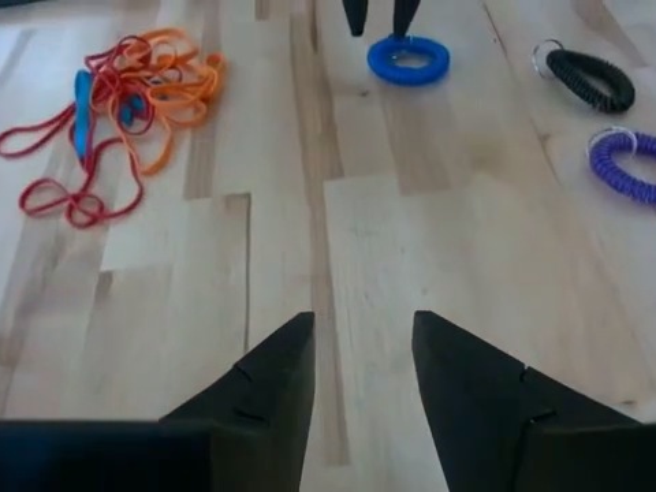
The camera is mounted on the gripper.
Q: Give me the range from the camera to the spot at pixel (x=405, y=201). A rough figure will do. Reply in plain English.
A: Estimated at 10 inches.
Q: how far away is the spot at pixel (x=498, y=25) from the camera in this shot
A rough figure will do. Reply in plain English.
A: I'd estimate 13 inches.
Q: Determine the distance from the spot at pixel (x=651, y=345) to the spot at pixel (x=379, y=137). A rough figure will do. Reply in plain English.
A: Roughly 7 inches in a straight line.
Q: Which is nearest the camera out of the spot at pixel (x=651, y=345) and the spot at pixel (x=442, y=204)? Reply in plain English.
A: Closer: the spot at pixel (x=651, y=345)
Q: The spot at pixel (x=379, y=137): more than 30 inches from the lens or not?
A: No.
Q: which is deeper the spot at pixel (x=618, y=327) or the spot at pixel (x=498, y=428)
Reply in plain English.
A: the spot at pixel (x=618, y=327)
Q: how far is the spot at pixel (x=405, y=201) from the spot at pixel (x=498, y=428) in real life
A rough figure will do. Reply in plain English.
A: Roughly 8 inches in a straight line.
